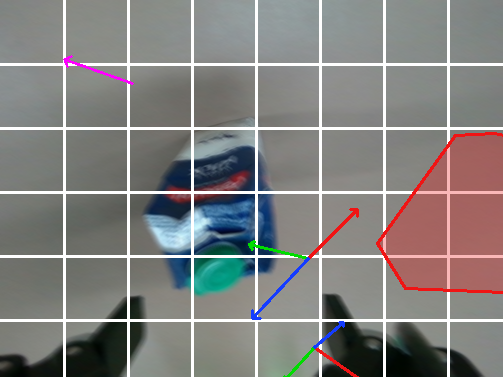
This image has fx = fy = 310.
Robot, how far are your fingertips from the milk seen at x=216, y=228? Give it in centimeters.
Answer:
4.2 centimeters
